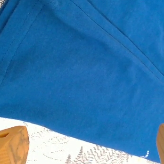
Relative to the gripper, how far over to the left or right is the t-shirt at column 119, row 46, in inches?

right: 1.3 in

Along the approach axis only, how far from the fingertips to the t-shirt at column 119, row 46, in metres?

approximately 0.133 m

